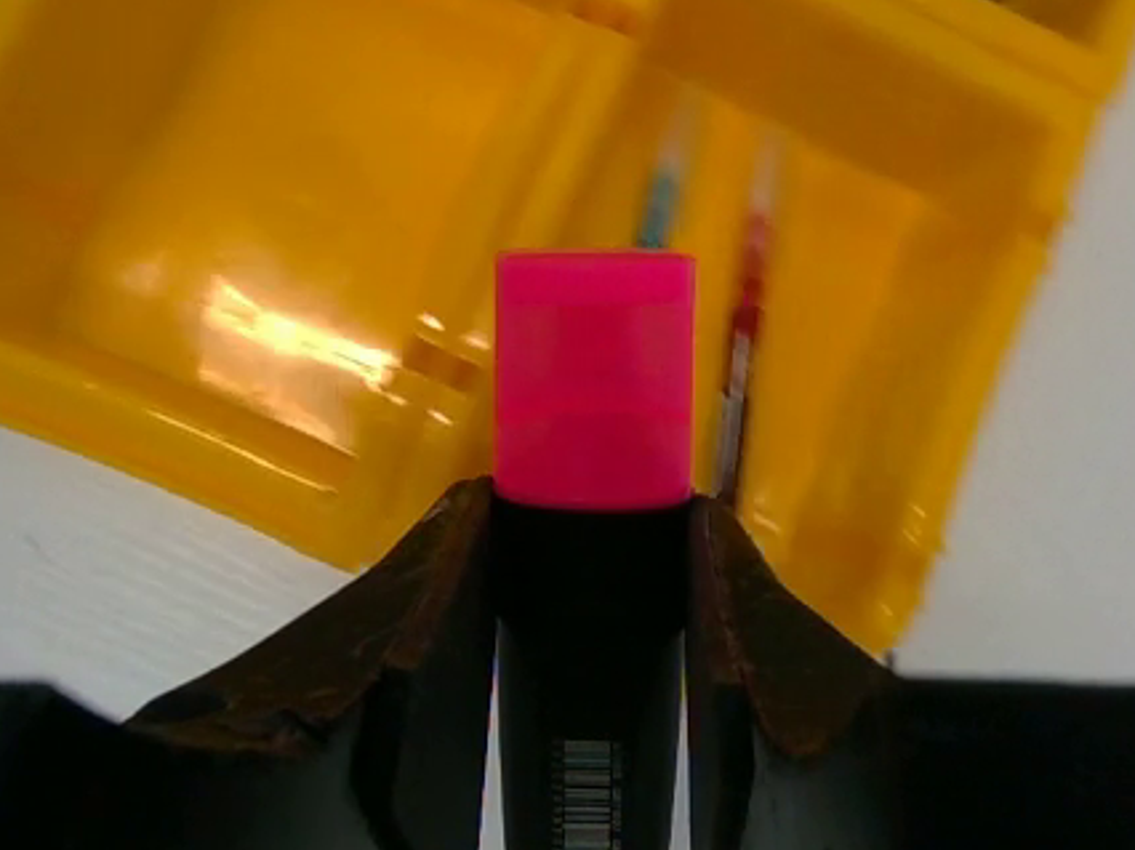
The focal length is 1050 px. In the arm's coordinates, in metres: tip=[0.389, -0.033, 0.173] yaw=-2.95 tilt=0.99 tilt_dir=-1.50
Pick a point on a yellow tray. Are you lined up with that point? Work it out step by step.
Yellow tray: at (345, 25)
Spot straight below the gripper: (594, 518)
Error right in the picture ≈ -0.054 m
Error up in the picture ≈ 0.139 m
Picture right, in the arm's axes = (cos(yaw), sin(yaw)) = (cos(-2.95), sin(-2.95)) = (-0.982, -0.190)
Picture up, in the arm's axes = (-sin(yaw), cos(yaw)) = (0.190, -0.982)
Move = error right * picture right + error up * picture up = -0.054 * (-0.982, -0.190) + 0.139 * (0.190, -0.982) = (0.079, -0.126) m
Target = tip + move = (0.389, -0.033) + (0.079, -0.126) = (0.468, -0.159) m
Distance to move = sqrt(0.079^2 + (-0.126)^2) = 0.149 m
Lined up (within 0.02 m)? 0.149 >= 0.02, so no
